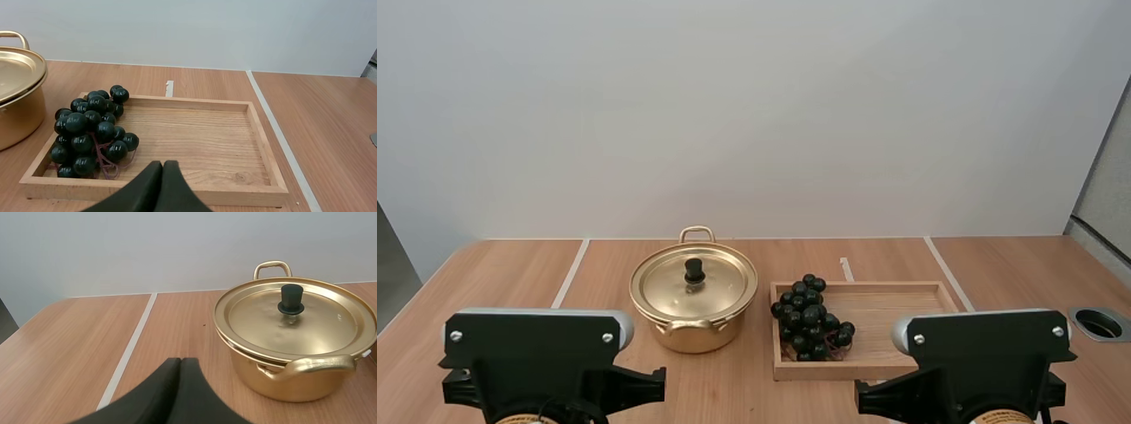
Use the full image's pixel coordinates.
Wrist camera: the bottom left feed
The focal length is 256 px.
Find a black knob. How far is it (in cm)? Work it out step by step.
Pixel: (291, 299)
Edges: (290, 284), (290, 315)
Size in the image = 315 - 284 = 31 px
Real size ≈ 3.3 cm
Depth = focal length * real size / size in the image = 256 * 3.3 / 31 = 27.3 cm
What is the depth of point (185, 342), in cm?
36.4
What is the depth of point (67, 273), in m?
0.498
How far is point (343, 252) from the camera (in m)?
0.448
